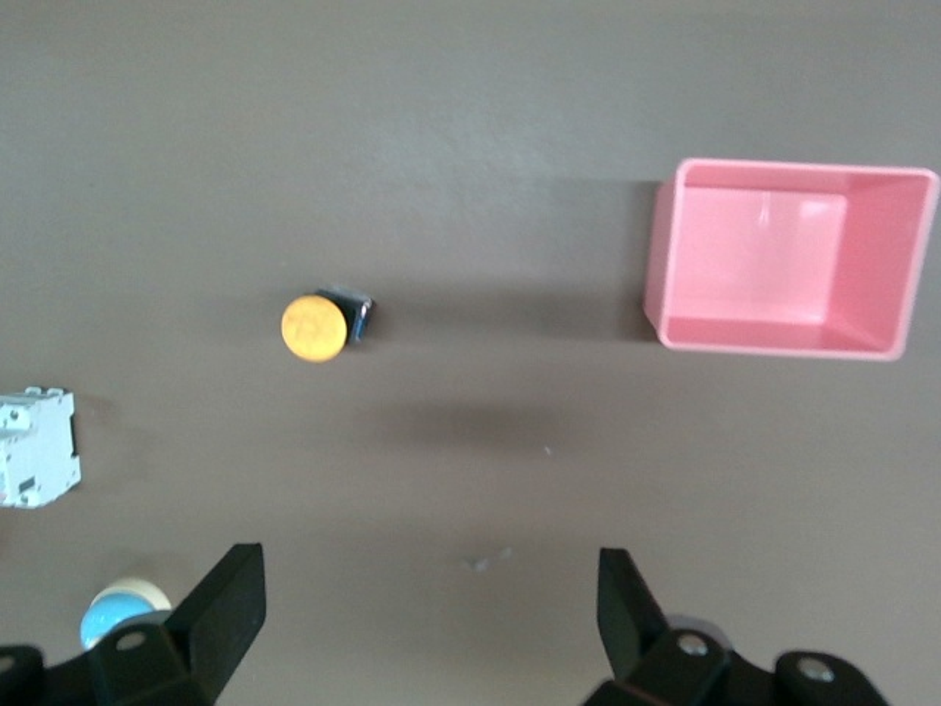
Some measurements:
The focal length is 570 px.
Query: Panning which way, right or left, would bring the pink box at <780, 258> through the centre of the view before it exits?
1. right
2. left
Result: 1
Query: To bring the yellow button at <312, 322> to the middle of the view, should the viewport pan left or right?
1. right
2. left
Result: 2
